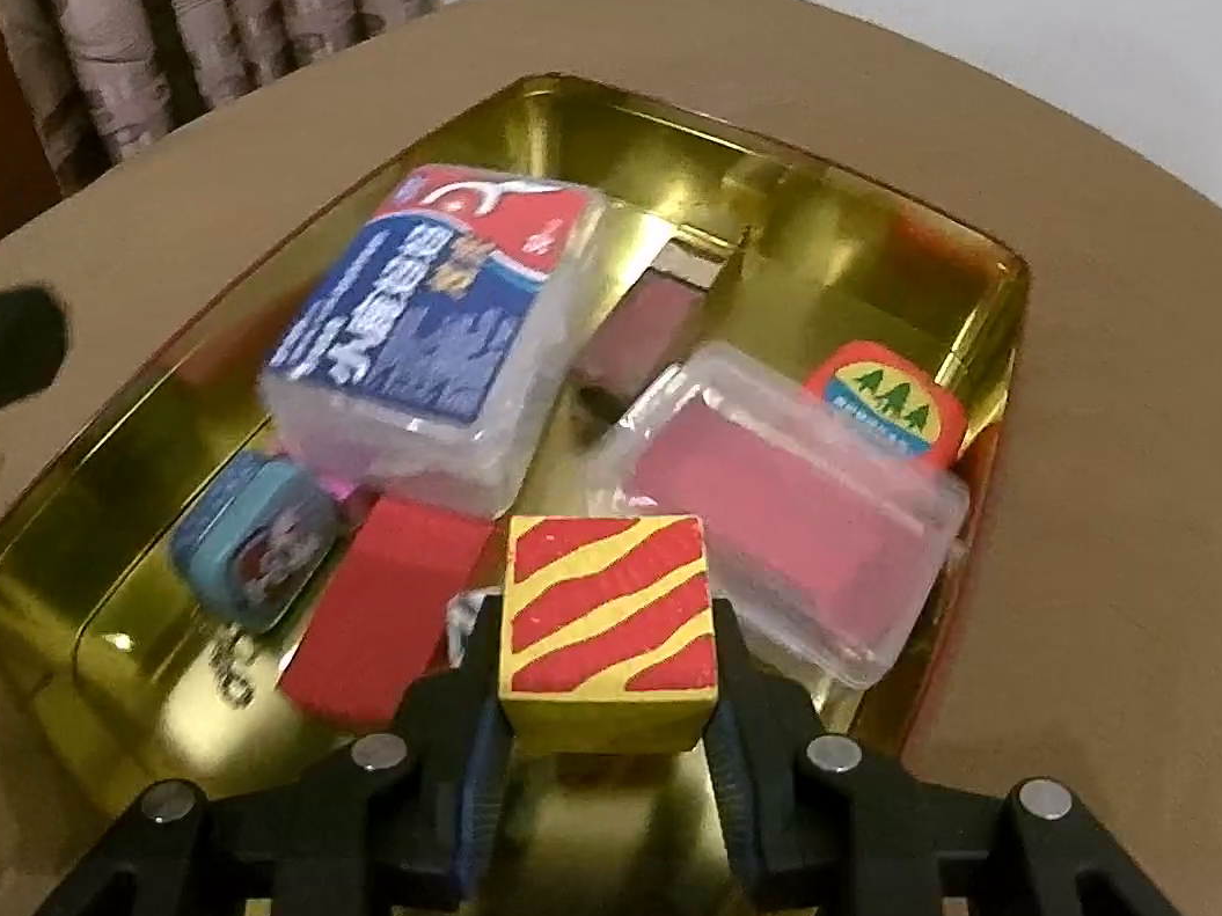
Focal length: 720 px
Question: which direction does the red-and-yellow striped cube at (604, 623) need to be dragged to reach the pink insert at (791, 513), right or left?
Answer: right

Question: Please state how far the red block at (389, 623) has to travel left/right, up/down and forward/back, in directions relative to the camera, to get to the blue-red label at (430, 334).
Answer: right: 0.9 centimetres; up: 6.0 centimetres; forward: 0.2 centimetres

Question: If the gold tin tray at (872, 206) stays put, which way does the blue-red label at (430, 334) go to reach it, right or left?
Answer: right

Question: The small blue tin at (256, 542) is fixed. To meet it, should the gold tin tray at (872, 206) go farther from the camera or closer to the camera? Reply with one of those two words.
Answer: closer

